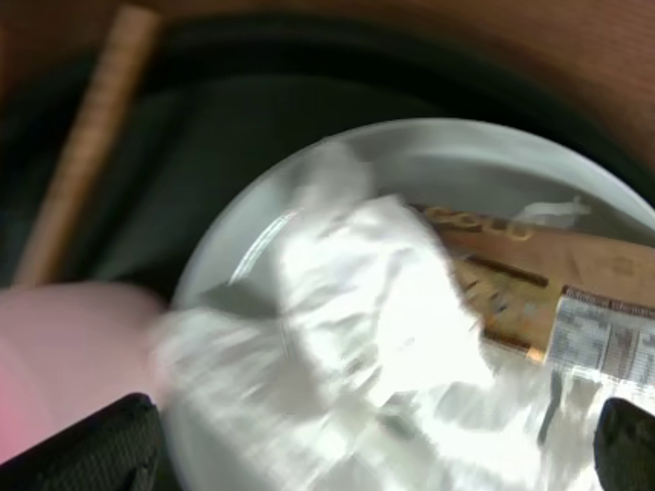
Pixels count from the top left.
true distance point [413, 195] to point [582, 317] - 0.068 m
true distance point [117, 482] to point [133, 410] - 0.011 m
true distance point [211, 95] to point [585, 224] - 0.141 m
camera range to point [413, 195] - 0.171 m
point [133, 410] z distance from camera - 0.091 m
